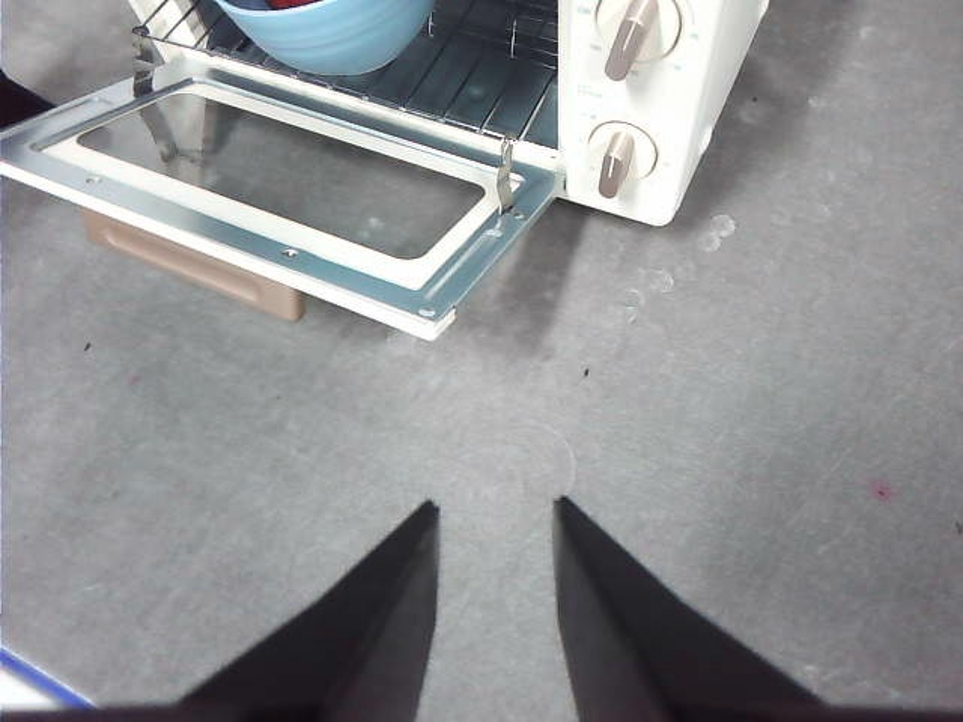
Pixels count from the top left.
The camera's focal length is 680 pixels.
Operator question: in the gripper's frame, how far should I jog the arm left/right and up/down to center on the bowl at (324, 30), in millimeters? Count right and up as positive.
-83, 101
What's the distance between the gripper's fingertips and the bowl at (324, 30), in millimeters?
295
